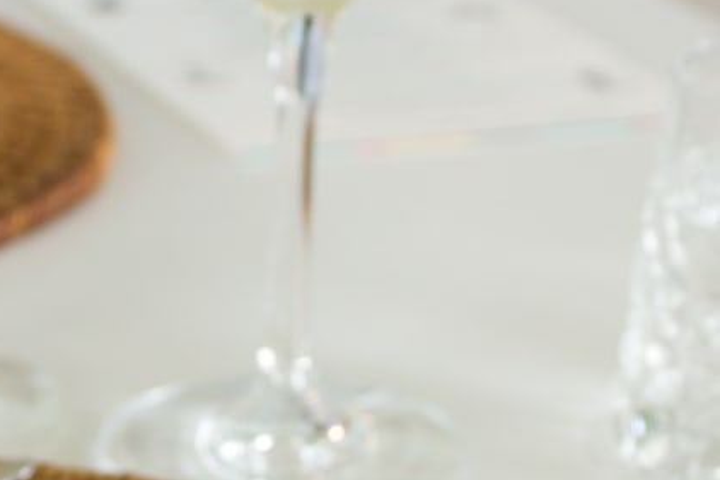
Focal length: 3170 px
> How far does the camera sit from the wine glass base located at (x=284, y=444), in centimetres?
71.9 centimetres.
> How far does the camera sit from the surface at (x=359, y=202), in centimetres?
87.8 centimetres.
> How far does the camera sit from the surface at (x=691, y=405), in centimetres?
70.3 centimetres.
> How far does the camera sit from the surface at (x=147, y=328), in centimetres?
79.3 centimetres.
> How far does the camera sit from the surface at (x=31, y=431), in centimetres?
73.2 centimetres.
